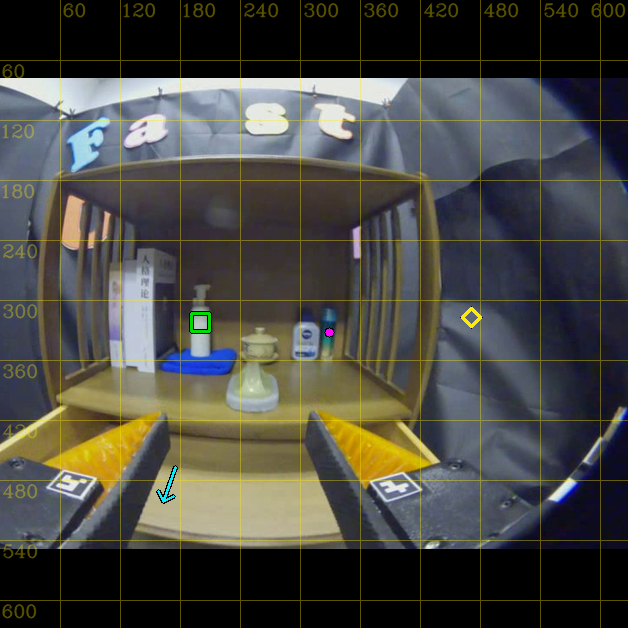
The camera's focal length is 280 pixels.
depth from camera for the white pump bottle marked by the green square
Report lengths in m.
0.587 meters or so.

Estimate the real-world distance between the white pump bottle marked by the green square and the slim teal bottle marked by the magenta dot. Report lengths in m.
The distance is about 0.310 meters.

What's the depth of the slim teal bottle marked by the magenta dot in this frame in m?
Maybe 0.683 meters.

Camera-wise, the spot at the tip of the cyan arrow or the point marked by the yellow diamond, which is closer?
The spot at the tip of the cyan arrow is nearer the lens.

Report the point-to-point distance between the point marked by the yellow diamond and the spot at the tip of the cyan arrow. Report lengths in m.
My estimate is 1.015 meters.

